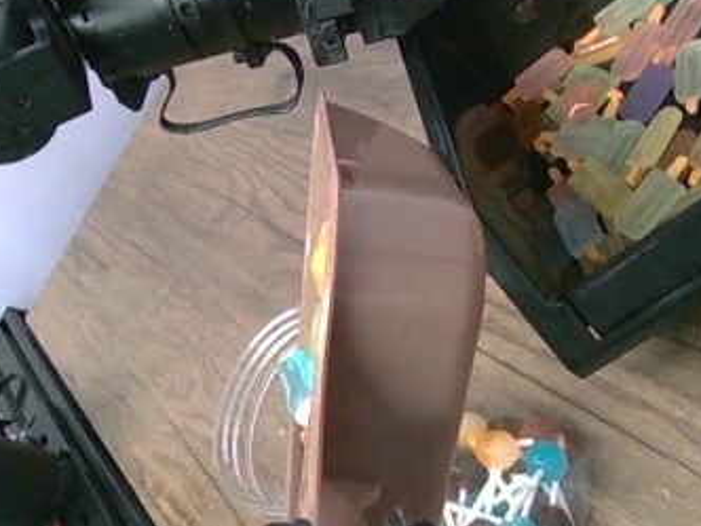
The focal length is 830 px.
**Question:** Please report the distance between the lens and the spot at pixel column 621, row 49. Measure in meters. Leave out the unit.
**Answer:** 0.353

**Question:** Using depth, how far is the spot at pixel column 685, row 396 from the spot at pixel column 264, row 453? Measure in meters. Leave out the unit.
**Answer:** 0.220

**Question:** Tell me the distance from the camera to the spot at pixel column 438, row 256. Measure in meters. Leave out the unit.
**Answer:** 0.111

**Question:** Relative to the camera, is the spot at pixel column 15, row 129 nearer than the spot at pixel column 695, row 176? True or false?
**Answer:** False

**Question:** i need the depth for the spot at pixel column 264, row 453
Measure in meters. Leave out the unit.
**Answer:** 0.426

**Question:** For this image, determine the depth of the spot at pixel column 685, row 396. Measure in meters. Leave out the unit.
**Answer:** 0.283

